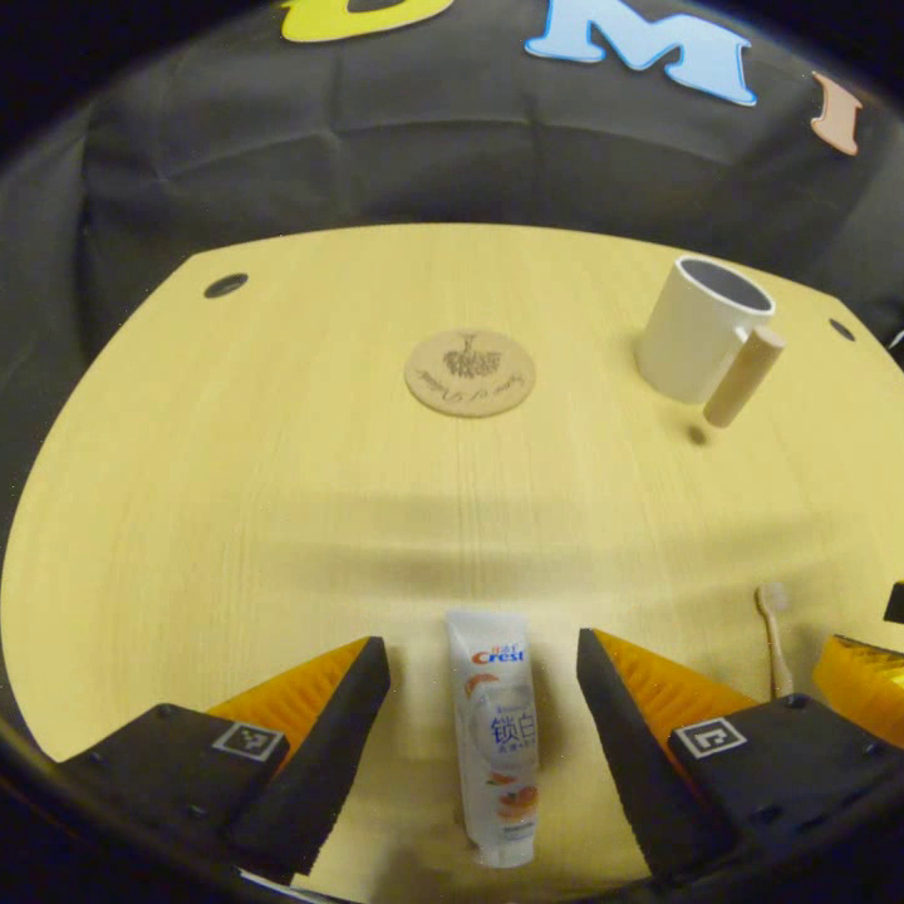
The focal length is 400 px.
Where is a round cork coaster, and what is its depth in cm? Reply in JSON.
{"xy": [467, 372], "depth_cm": 27.9}
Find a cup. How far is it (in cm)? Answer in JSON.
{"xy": [713, 305], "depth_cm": 21.2}
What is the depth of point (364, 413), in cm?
25.5
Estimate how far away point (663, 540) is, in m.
0.211
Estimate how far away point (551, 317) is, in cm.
32.8
